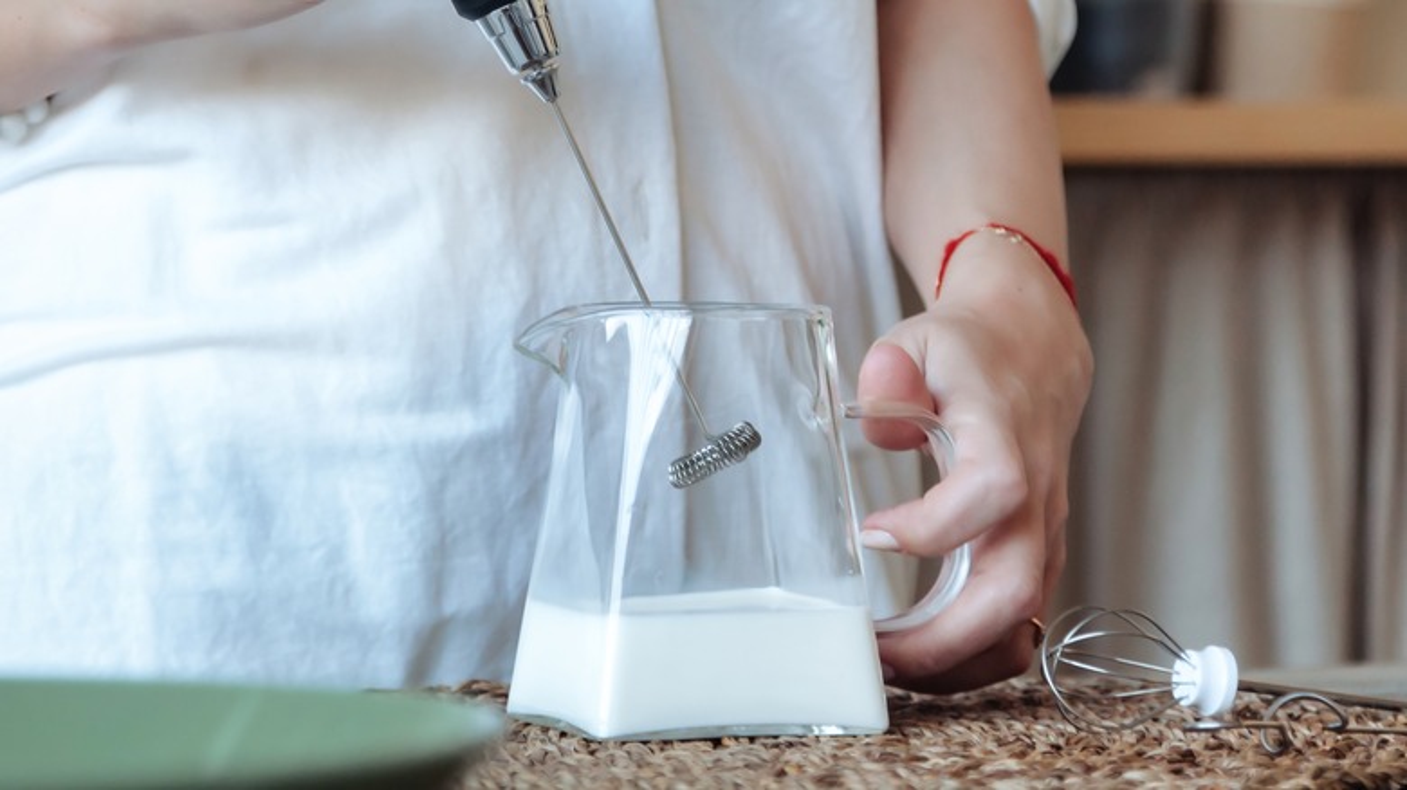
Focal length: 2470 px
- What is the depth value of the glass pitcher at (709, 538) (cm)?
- 69.7 cm
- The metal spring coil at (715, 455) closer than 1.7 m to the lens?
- Yes
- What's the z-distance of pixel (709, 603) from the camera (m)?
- 0.685 m
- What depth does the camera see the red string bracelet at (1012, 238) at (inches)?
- 35.6 in
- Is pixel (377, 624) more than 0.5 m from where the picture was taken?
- Yes
